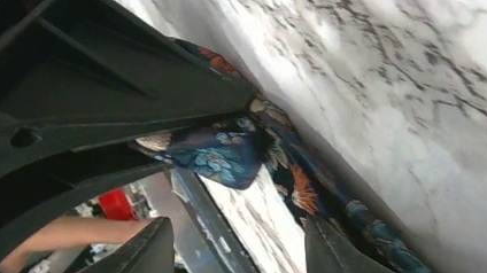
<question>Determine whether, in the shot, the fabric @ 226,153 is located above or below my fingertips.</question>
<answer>Above</answer>
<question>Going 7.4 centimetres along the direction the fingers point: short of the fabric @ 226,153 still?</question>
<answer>No</answer>
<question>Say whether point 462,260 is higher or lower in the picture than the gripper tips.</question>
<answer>Lower</answer>
